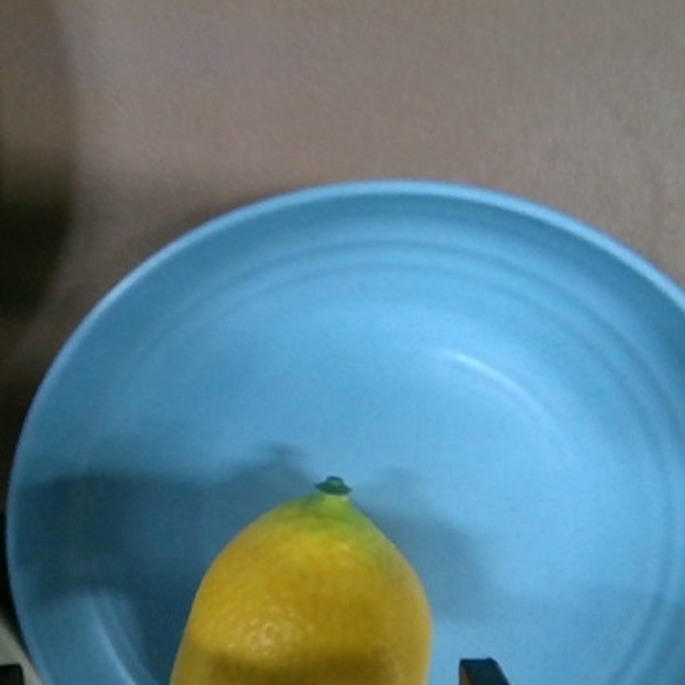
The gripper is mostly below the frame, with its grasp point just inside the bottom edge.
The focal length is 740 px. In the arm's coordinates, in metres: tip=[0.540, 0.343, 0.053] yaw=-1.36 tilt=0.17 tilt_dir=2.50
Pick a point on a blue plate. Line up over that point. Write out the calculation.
Blue plate: pixel (530, 408)
Where the gripper would land: (244, 670)
Offset right in the image: about 0.069 m
Offset up in the image: about 0.049 m
Image right, in the arm's axes = (cos(yaw), sin(yaw)) = (cos(-1.36), sin(-1.36)) = (0.209, -0.978)
Image up, in the arm's axes = (-sin(yaw), cos(yaw)) = (0.978, 0.209)
Move = offset right * image right + offset up * image up = 0.069 * (0.209, -0.978) + 0.049 * (0.978, 0.209) = (0.062, -0.057) m
Goal = tip + move = (0.540, 0.343) + (0.062, -0.057) = (0.602, 0.286) m
Length of the move = sqrt(0.062^2 + (-0.057)^2) = 0.084 m
Lined up before the move (within 0.02 m)? 0.084 >= 0.02, so no
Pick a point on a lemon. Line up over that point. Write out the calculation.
Lemon: pixel (298, 680)
Where the gripper would land: (244, 670)
Offset right in the image: about 0.013 m
Offset up in the image: about 0.002 m
Image right, in the arm's axes = (cos(yaw), sin(yaw)) = (cos(-1.36), sin(-1.36)) = (0.209, -0.978)
Image up, in the arm's axes = (-sin(yaw), cos(yaw)) = (0.978, 0.209)
Move = offset right * image right + offset up * image up = 0.013 * (0.209, -0.978) + 0.002 * (0.978, 0.209) = (0.005, -0.012) m
Goal = tip + move = (0.540, 0.343) + (0.005, -0.012) = (0.545, 0.331) m
Length of the move = sqrt(0.005^2 + (-0.012)^2) = 0.013 m
Lined up before the move (within 0.02 m)? 0.013 < 0.02, so yes
